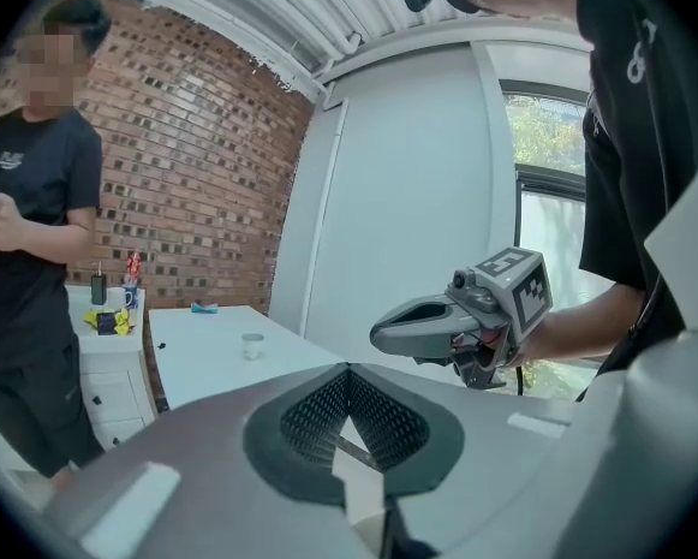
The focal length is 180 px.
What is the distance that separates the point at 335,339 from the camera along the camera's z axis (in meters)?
1.00

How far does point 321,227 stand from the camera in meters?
1.09

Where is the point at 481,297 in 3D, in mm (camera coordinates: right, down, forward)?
(126, 18, 151)

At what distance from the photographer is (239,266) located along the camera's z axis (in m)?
1.10

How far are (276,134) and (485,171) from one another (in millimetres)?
1345

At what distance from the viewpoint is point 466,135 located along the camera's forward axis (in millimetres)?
648

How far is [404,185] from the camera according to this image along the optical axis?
0.83m

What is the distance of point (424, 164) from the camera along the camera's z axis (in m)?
0.77

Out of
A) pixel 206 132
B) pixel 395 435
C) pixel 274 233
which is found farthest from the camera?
pixel 274 233

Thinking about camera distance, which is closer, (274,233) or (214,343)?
(214,343)

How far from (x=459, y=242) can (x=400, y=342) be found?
0.71 metres

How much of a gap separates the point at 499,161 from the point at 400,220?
0.52m

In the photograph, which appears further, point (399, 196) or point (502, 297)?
point (399, 196)

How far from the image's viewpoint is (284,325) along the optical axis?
4.124 feet

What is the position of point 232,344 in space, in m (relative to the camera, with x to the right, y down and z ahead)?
(-0.461, 0.259, 0.627)

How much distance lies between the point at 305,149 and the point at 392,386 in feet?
5.35

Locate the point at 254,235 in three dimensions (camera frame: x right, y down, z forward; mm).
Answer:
(-647, -303, 1136)

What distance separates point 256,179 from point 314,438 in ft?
4.50

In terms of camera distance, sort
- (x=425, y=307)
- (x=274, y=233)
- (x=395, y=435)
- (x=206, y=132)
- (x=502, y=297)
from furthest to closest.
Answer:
(x=274, y=233)
(x=206, y=132)
(x=425, y=307)
(x=502, y=297)
(x=395, y=435)

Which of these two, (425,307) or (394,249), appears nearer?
(425,307)

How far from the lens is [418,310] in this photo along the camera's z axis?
0.19 m

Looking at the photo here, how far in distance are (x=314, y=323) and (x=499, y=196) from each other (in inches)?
44.92

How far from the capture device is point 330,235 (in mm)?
1056
